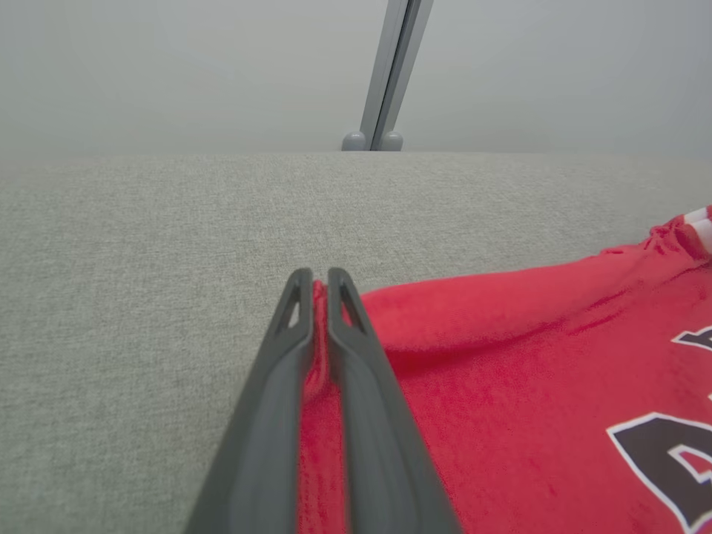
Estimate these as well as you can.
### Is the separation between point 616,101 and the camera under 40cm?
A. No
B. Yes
A

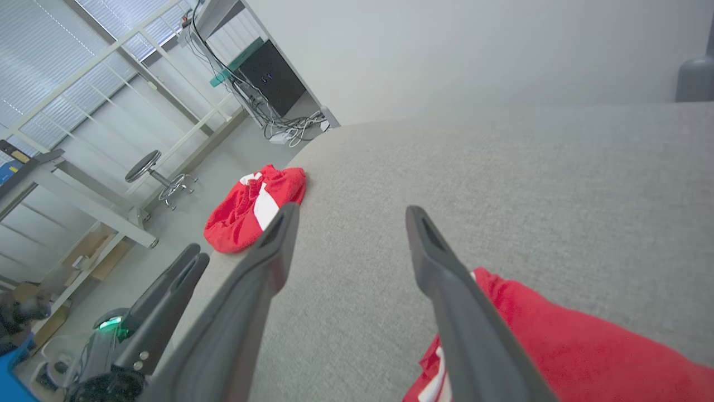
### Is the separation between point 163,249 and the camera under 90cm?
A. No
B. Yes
A

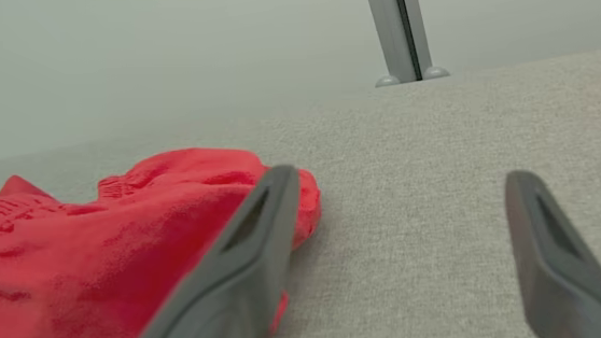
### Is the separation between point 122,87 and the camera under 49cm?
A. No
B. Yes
A

